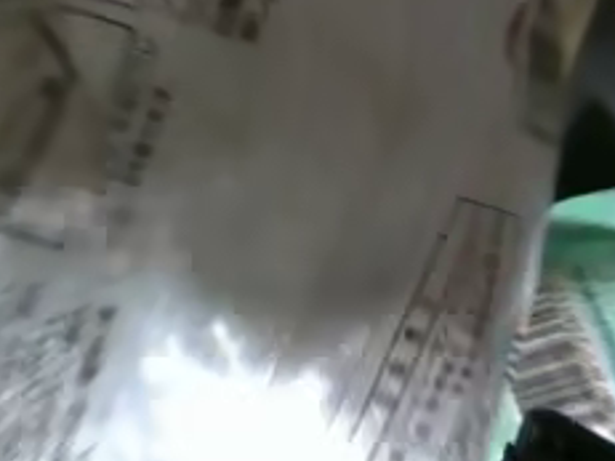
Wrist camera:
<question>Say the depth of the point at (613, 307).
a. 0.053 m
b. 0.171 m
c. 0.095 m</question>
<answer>b. 0.171 m</answer>
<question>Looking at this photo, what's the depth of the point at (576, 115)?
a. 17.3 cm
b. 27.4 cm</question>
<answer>a. 17.3 cm</answer>
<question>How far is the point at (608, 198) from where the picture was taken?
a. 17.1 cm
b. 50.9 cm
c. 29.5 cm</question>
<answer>a. 17.1 cm</answer>
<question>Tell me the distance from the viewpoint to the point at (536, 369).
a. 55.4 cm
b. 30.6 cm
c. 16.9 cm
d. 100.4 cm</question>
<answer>c. 16.9 cm</answer>
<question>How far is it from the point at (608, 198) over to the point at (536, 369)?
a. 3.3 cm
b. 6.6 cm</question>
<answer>a. 3.3 cm</answer>
